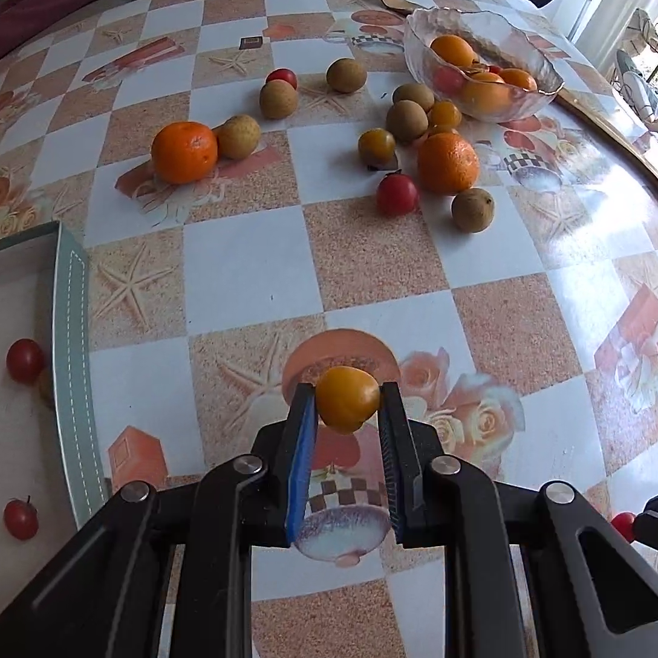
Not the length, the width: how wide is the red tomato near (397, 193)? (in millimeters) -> Roughly 23mm
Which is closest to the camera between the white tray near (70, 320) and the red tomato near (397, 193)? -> The white tray
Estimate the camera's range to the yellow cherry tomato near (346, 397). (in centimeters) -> Roughly 10.9cm
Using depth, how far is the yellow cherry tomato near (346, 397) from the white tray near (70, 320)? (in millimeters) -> Roughly 135mm
